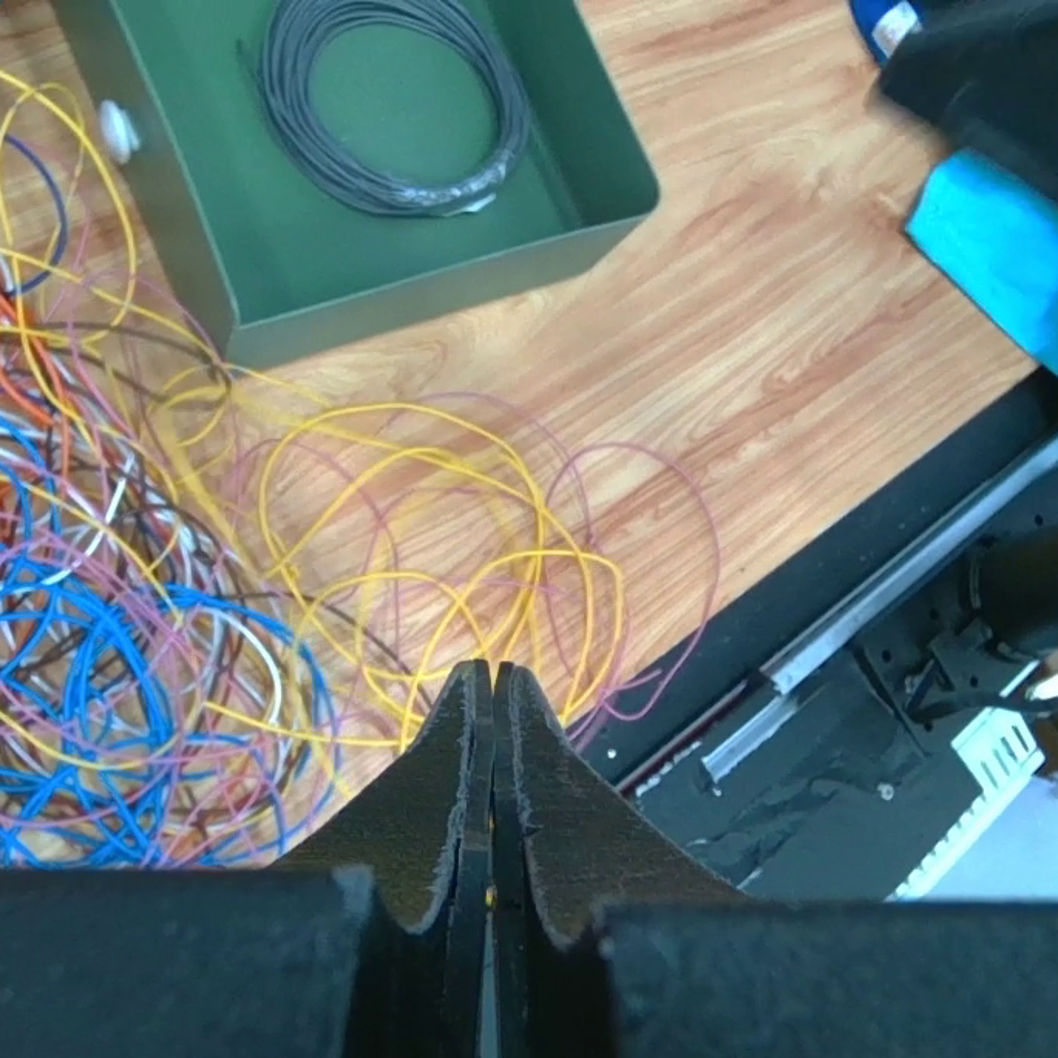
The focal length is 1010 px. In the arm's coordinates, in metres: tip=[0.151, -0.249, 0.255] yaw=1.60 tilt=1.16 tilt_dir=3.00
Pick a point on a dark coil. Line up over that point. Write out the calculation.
Dark coil: at (403, 200)
Going straight down, the gripper lands at: (247, 769)
Error right in the picture ≈ 0.046 m
Error up in the picture ≈ 0.241 m
Picture right, in the arm's axes = (cos(yaw), sin(yaw)) = (cos(1.60), sin(1.60)) = (-0.029, 1.000)
Picture up, in the arm's axes = (-sin(yaw), cos(yaw)) = (-1.000, -0.029)
Move = error right * picture right + error up * picture up = 0.046 * (-0.029, 1.000) + 0.241 * (-1.000, -0.029) = (-0.242, 0.039) m
Goal = tip + move = (0.151, -0.249) + (-0.242, 0.039) = (-0.091, -0.210) m
Distance to move = sqrt((-0.242)^2 + 0.039^2) = 0.245 m
Lined up before moving (within 0.02 m)? 0.245 >= 0.02, so no
